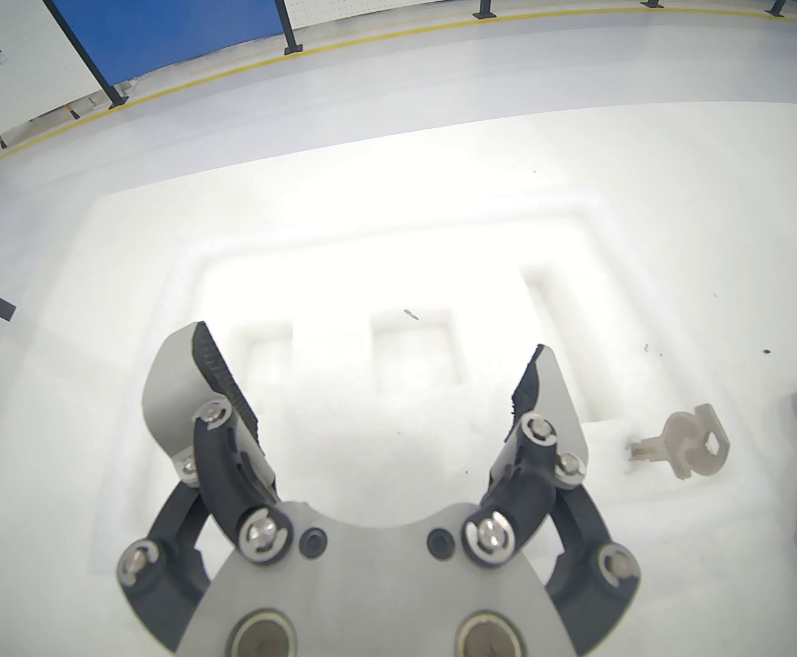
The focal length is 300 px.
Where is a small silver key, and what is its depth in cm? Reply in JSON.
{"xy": [684, 446], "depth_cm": 11.0}
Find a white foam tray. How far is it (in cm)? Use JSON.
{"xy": [249, 286], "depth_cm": 19.6}
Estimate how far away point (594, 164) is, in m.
0.272
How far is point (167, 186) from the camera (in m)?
0.325
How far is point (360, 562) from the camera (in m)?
0.055
